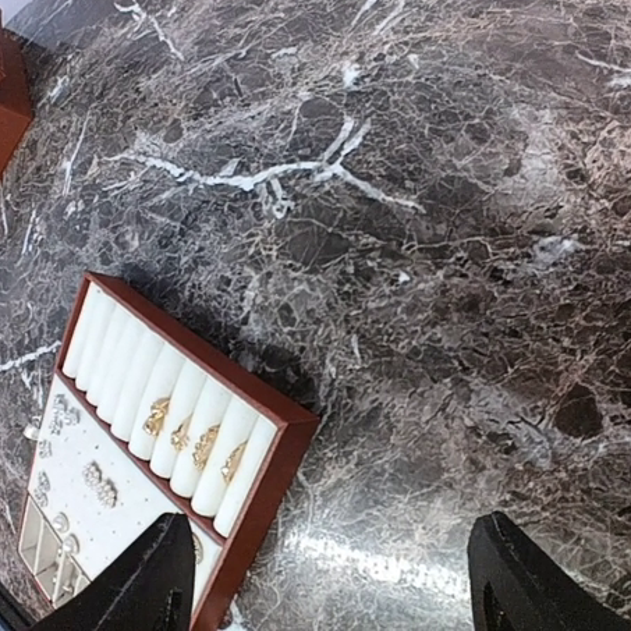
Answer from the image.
### State whether the tray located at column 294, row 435 appears left or right of the gripper.
(A) right
(B) left
B

### I'd like the distance from the camera to the tray.
(A) 303 millimetres
(B) 170 millimetres
B

